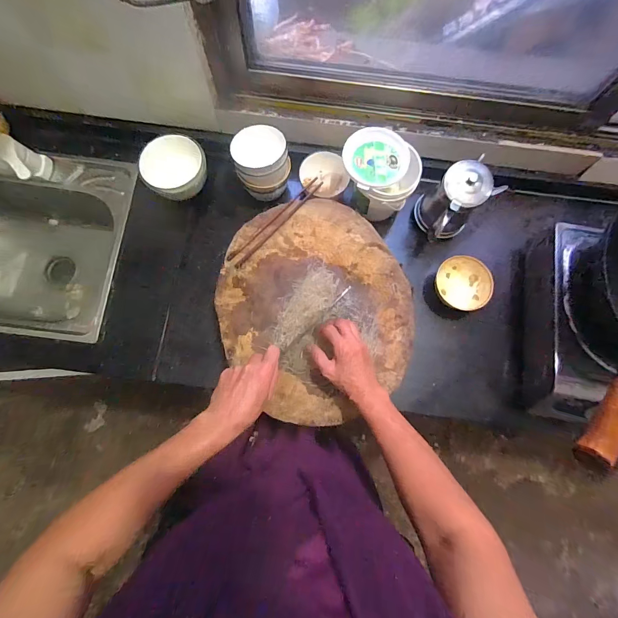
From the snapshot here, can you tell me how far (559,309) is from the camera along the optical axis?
0.59 m

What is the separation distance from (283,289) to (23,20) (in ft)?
2.07

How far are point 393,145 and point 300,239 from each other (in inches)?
9.83

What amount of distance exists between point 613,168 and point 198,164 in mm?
847

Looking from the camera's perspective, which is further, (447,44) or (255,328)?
(447,44)

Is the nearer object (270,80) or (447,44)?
(270,80)

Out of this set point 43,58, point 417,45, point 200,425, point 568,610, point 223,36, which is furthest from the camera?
point 568,610

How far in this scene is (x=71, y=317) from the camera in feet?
2.70

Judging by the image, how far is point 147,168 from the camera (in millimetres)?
648

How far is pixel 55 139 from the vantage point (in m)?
0.70

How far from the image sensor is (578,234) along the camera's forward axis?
0.61m

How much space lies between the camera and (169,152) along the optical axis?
649 millimetres

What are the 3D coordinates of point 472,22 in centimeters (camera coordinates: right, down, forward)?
(34.9, -61.0, 68.1)

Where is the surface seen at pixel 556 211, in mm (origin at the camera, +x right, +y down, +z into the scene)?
(571, -226, 740)

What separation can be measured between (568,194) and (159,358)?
0.96 m

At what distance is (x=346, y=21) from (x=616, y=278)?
0.84m

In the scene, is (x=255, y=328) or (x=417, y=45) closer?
(x=255, y=328)

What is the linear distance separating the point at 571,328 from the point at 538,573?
1240 mm

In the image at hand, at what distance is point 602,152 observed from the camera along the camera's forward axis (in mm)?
645

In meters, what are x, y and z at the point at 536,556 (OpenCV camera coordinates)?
(0.884, 0.960, 1.243)

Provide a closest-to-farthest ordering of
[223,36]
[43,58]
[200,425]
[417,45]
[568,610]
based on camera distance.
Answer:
[200,425] < [223,36] < [43,58] < [417,45] < [568,610]

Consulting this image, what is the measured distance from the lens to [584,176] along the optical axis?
2.234ft

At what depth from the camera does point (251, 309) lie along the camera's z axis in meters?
0.60
